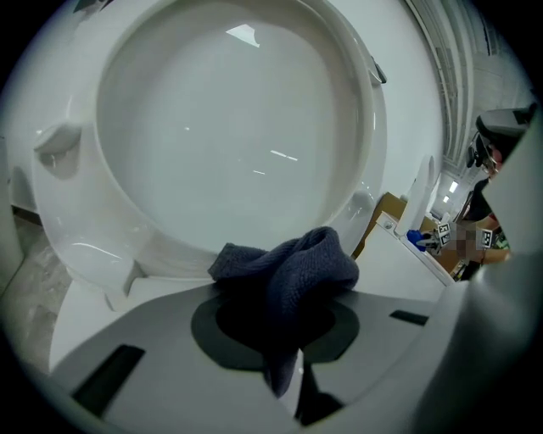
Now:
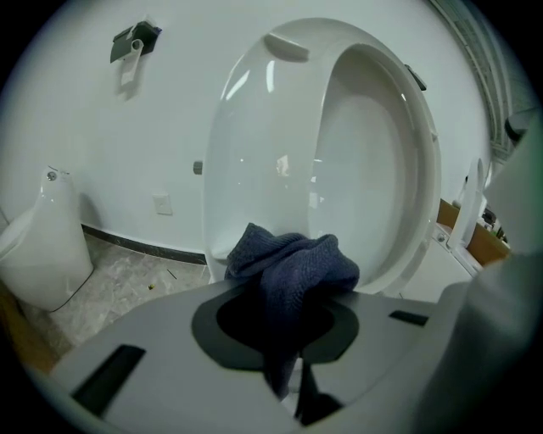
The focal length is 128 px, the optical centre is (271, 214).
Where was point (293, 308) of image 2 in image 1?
on the gripper
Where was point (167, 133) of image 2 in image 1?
out of view
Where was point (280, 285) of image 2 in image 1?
on the gripper
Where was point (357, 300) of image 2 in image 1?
on the gripper
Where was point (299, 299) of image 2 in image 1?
on the gripper
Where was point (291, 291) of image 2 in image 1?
on the gripper
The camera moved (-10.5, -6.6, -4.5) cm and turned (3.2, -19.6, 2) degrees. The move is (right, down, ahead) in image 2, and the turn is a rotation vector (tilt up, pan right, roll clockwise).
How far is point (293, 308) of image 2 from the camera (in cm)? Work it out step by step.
Same point in image 1: it moves with the camera, so can't triangulate
Estimated depth ≈ 7.0 cm
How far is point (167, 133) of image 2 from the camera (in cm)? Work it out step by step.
Same point in image 1: out of view, so can't triangulate
Estimated depth ≈ 33.3 cm
